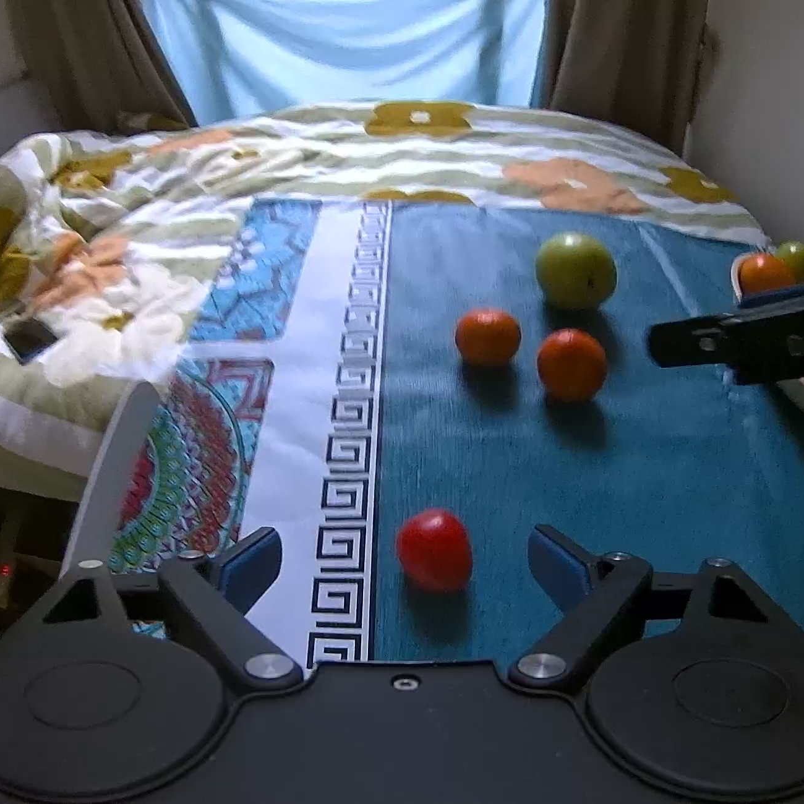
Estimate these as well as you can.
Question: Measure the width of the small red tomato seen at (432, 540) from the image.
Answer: Somewhere near 1.2 inches.

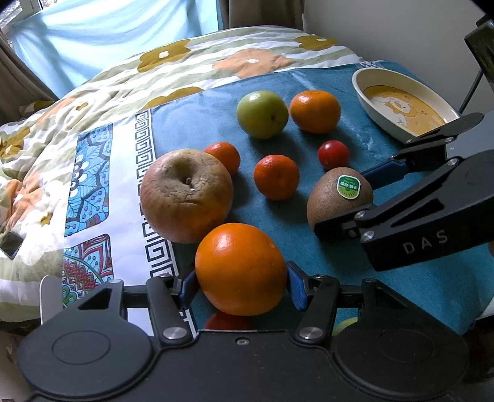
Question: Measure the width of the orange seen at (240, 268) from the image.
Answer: Somewhere near 1.9 inches.

